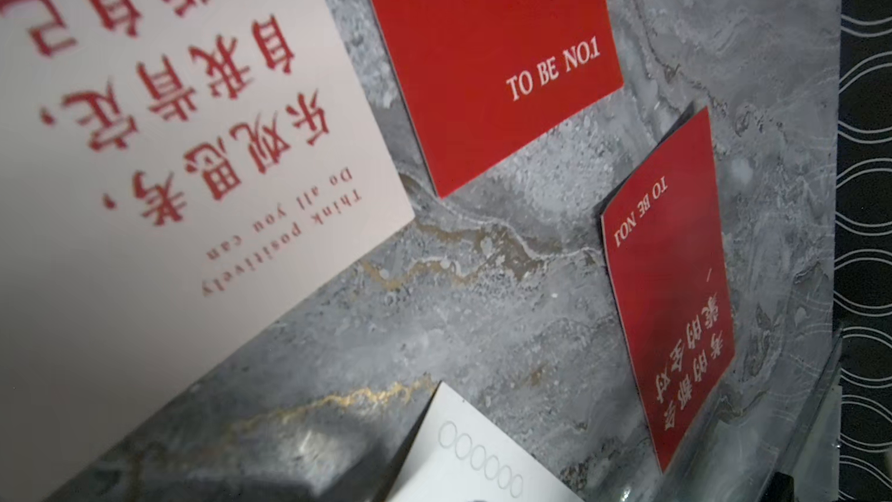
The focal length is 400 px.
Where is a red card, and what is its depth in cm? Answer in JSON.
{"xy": [662, 232], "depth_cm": 17.7}
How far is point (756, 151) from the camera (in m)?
0.231
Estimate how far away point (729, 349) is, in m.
0.236
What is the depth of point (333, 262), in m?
0.093
